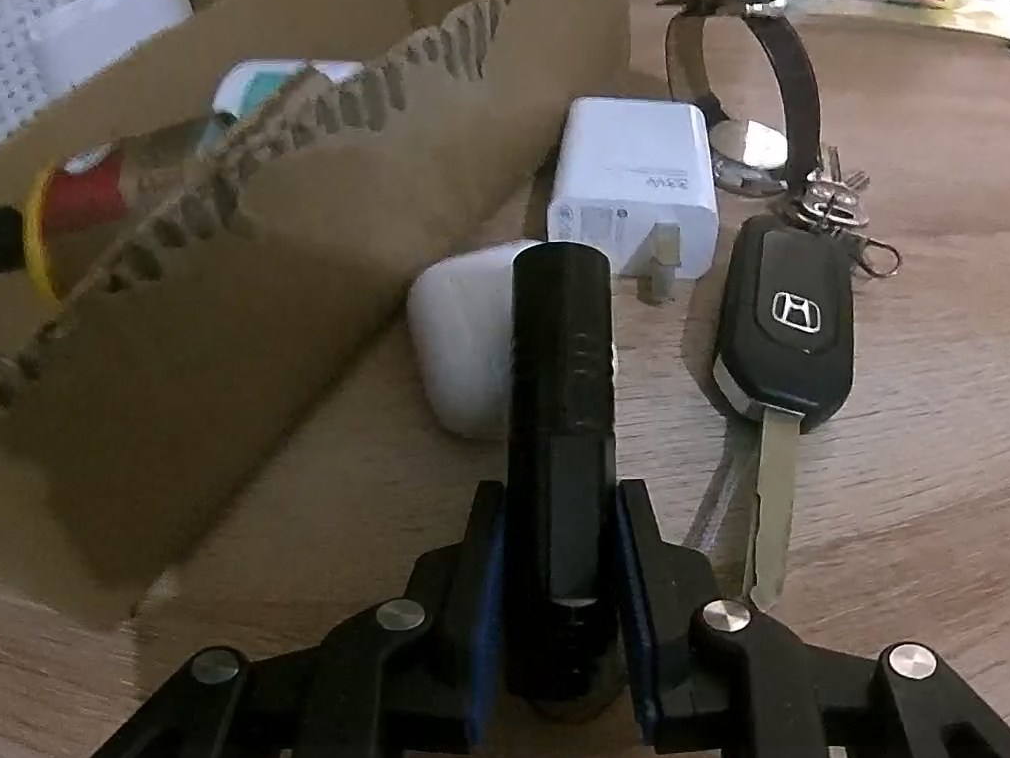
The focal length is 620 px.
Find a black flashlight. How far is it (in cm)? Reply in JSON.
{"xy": [564, 363], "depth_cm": 11.9}
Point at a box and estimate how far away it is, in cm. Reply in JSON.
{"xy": [289, 263], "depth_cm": 11.3}
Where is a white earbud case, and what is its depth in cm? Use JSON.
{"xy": [459, 343], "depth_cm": 13.7}
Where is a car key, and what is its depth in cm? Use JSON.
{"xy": [789, 333], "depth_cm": 14.0}
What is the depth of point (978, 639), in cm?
10.4
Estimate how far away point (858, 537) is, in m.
0.12
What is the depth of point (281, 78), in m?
0.18
